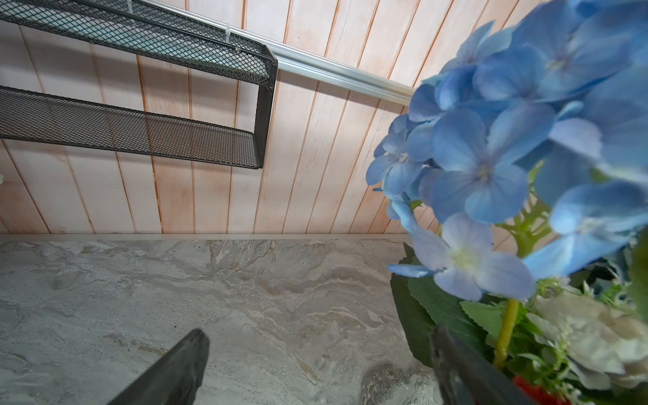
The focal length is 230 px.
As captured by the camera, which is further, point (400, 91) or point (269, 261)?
point (269, 261)

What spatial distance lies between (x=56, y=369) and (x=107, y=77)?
0.385 metres

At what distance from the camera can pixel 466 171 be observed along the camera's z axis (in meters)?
0.102

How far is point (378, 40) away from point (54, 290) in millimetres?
673

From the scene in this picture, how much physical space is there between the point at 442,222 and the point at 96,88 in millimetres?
484

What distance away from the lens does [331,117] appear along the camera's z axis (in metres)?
0.476

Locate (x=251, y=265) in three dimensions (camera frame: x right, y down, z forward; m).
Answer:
(-0.146, 0.116, 0.501)

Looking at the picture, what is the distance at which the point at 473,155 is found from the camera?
0.100 meters

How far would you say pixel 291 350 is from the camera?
0.401 metres

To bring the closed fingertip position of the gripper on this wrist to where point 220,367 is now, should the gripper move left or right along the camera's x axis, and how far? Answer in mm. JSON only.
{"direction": "left", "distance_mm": 150}

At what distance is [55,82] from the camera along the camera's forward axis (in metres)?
0.320

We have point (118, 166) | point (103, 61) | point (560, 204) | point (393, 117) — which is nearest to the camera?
point (560, 204)

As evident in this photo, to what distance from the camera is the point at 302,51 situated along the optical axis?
1.175ft

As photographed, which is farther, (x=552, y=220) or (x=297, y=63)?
(x=297, y=63)

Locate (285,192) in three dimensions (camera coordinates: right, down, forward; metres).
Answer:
(-0.077, -0.038, 0.551)

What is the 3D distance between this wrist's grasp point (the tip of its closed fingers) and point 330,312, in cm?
41.2

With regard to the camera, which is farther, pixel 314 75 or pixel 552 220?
pixel 314 75

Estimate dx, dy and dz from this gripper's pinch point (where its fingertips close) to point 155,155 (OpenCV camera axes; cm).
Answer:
(-19.2, -11.1, 17.7)

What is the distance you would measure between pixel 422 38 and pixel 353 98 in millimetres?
159

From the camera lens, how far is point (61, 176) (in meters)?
0.394

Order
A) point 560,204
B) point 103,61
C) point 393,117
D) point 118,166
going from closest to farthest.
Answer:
1. point 560,204
2. point 103,61
3. point 118,166
4. point 393,117

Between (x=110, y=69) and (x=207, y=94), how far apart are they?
12.8 cm

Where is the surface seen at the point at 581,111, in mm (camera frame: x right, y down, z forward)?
(96, -33, 83)

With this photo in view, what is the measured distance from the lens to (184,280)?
1.425 feet

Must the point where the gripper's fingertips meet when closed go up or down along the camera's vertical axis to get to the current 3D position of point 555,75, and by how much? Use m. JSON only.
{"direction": "up", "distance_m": 0.100}

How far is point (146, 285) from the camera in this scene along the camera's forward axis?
1.344 feet

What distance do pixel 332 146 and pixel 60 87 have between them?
44.5 cm
